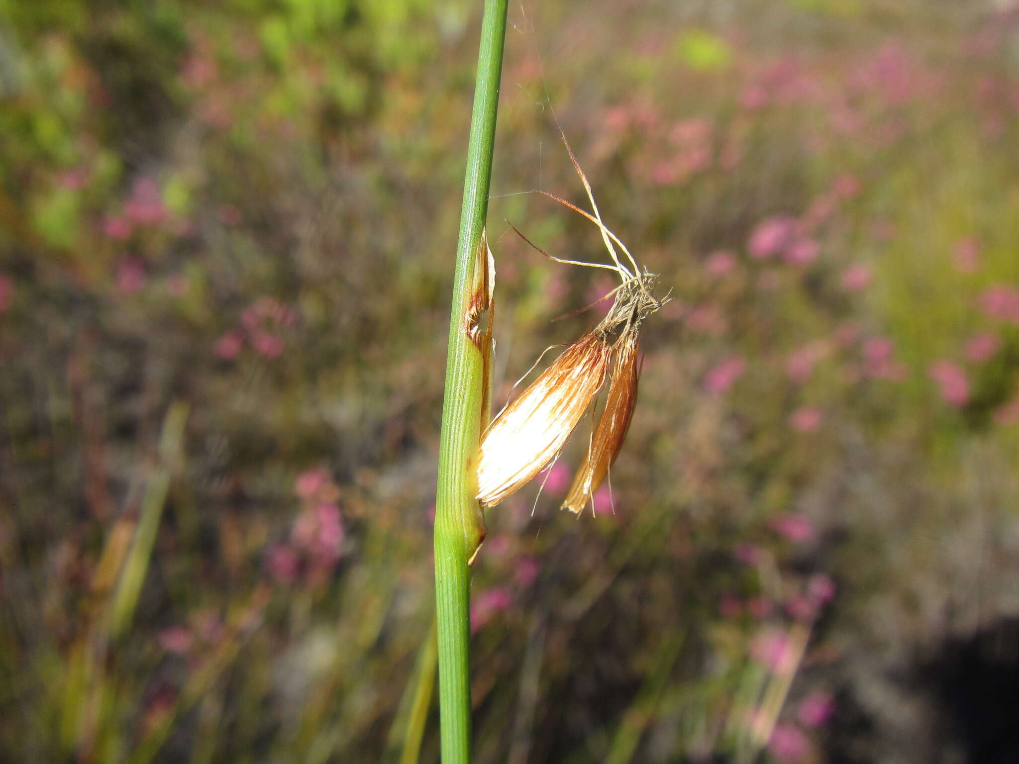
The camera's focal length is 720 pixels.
the pink flower cluster at <311, 532>/the blurred grass blade at <148, 523> farther from lens:
The pink flower cluster.
max dimension of the pink flower cluster at <311, 532>:
0.06 m.
